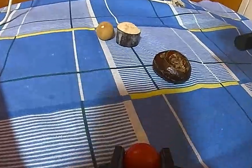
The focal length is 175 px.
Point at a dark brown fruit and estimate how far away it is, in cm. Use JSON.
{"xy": [172, 67], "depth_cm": 18.2}
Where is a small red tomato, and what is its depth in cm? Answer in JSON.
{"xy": [142, 161], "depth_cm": 10.6}
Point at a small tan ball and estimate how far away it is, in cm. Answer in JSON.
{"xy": [104, 30], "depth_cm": 22.1}
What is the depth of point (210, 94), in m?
0.192
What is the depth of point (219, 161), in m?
0.132
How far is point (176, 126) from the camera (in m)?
0.152
